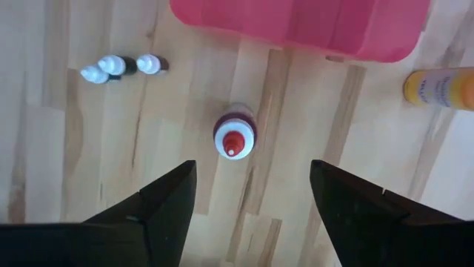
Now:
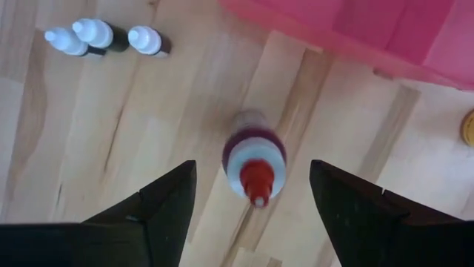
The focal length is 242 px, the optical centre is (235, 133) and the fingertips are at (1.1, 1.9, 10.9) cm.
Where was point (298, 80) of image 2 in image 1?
[268, 73]
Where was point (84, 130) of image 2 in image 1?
[112, 138]
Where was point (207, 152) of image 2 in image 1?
[208, 140]
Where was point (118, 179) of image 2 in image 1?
[143, 171]
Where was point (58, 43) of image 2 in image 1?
[90, 77]
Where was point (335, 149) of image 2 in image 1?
[308, 122]
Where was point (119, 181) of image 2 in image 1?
[144, 173]
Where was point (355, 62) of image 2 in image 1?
[311, 53]
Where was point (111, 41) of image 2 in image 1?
[124, 69]
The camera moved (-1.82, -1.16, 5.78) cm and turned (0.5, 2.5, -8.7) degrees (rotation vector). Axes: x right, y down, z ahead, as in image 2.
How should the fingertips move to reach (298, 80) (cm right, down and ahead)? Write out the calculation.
Match in image 1: (268, 73)
Lens distortion: small
Corrected for the turn = (268, 73) rotated by (-0.5, -2.5, 8.7) degrees = (266, 80)
Parallax in x = 266 − 298 = -32 px
Pixels from centre = 266 − 235 = 31 px
Depth = (focal length × move right − pixels from centre × move ahead) / parallax = (242 × (-1.82) − 31 × 5.78) / (-32) = (-440.44 − 179.18) / (-32) = -619.62 / (-32) = 19.4 cm
Right of the camera = (x − centre x) × depth / focal length = (298 − 235) × 19.4 / 242 = 5.1 cm
Down from the camera = (y − centre y) × depth / focal length = (80 − 133) × 19.4 / 242 = -4.2 cm
Offset = (right, down, depth) − fingertips = (5.1, -4.2, 19.4) − (1.1, 1.9, 10.9) = (4.0, -6.1, 8.5) cm
Is that point where the fingertips would close? no
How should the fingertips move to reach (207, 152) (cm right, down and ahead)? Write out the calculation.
Match in image 1: (208, 140)
Lens distortion: small
Corrected for the turn = (208, 140) rotated by (-0.5, -2.5, 8.7) degrees = (196, 137)
Parallax in y = 137 − 152 = -15 px
Pixels from centre = 137 − 133 = 4 px
Depth = (focal length × move down − pixels from centre × move ahead) / parallax = (242 × (-1.16) − 4 × 5.78) / (-15) = (-280.72 − 23.12) / (-15) = -303.84 / (-15) = 20.3 cm
Right of the camera = (x − centre x) × depth / focal length = (207 − 235) × 20.3 / 242 = -2.3 cm
Down from the camera = (y − centre y) × depth / focal length = (152 − 133) × 20.3 / 242 = 1.6 cm
Offset = (right, down, depth) − fingertips = (-2.3, 1.6, 20.3) − (1.1, 1.9, 10.9) = (-3.4, -0.3, 9.4) cm
Is that point where the fingertips would close? no
